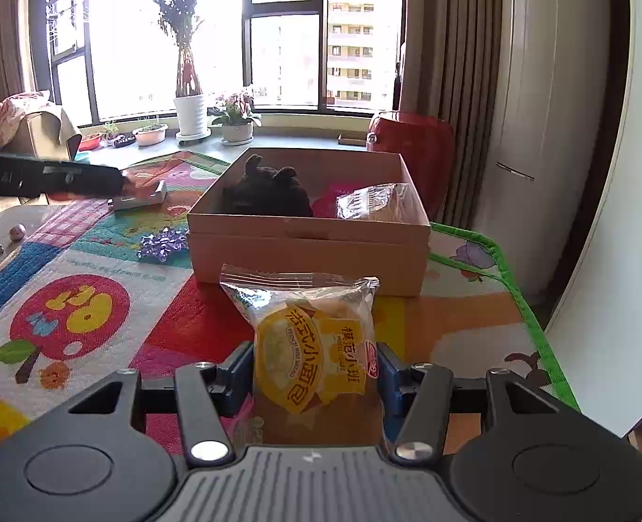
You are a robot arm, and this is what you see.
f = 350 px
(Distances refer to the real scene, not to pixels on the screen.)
Determine the distance from pixel (433,4) to pixel (556,230). Reply in plain English. Roughly 31.9 inches.
Determine the distance from pixel (135,382) to pixel (20,277). Reply in plain English. Roughly 14.1 inches.
Determine the distance from pixel (450,190) to pixel (152,56). Reply in plain English. Roughly 122.1 inches.
Report the depth value at pixel (433,4). Reply in plain English. Close to 33.6 inches.
Give me the difference in range between pixel (502,76) and pixel (135,382), the first being farther. Reply in plain English. Estimated 29.5 inches.
Of pixel (450,190) and pixel (556,230), which lies nearer to the camera? Reply in plain English. Going with pixel (556,230).
How far away from the viewer does pixel (152,56) sit? Reply in plain English. Approximately 105.1 inches.
Is pixel (20,277) more distant from the camera than 8.1 inches? yes
